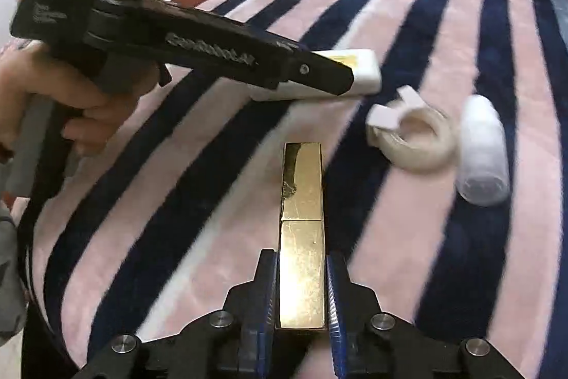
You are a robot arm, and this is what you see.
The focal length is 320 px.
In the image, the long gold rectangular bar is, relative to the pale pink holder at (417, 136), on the left.
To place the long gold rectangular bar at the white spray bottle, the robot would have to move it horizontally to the right in the image.
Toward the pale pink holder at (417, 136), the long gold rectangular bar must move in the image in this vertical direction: up.
